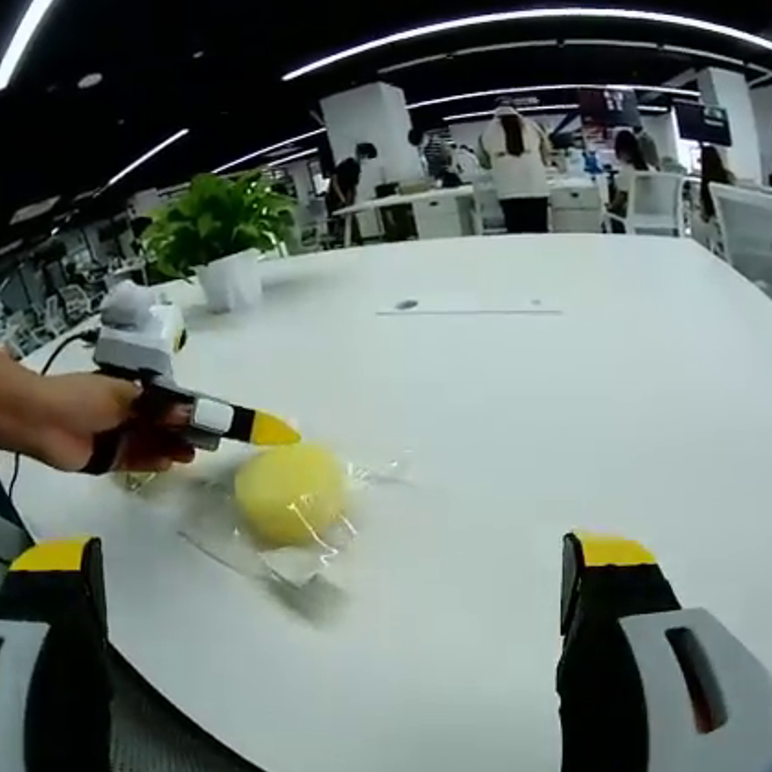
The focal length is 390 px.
1. how wide the round yellow silicone block at (287,488) is?
0.075m.
2. Which one is more distant from the lens: the round yellow silicone block at (287,488) or the potted plant at (214,232)?
The potted plant.
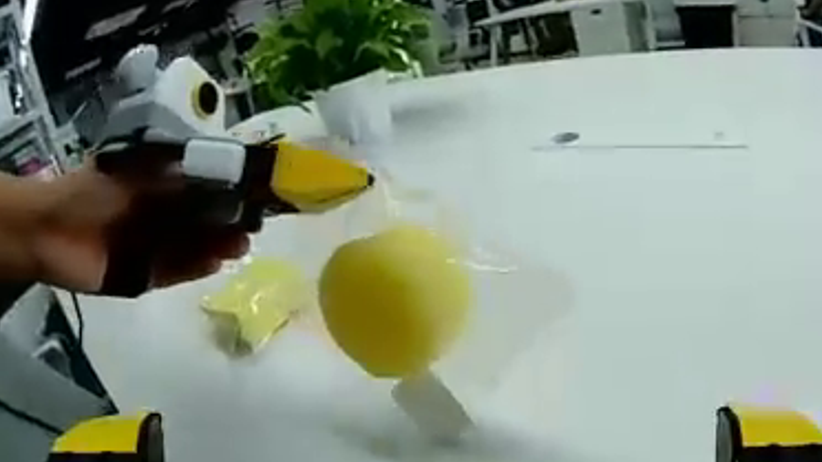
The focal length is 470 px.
3. Which one is more distant from the lens: the potted plant at (332,54) or the round yellow silicone block at (396,288)?
The potted plant.
